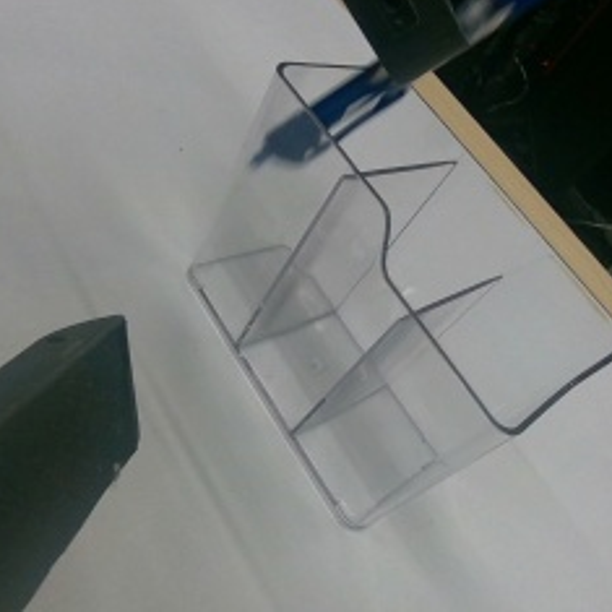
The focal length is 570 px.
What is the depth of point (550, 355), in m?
0.191
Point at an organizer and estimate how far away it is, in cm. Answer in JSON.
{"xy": [412, 324], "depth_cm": 15.5}
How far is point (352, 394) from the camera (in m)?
0.181
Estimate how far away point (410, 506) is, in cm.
22.1
